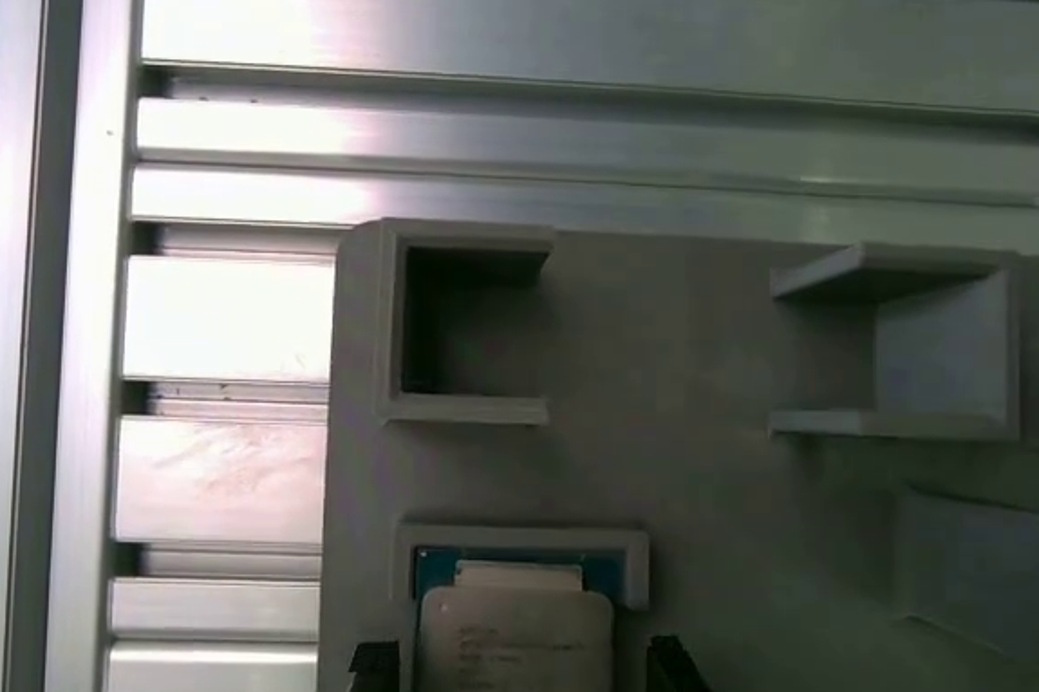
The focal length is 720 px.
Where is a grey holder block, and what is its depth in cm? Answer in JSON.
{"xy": [938, 315], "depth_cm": 15.6}
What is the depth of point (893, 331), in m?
0.17
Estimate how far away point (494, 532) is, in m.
0.16
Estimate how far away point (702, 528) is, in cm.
17.5
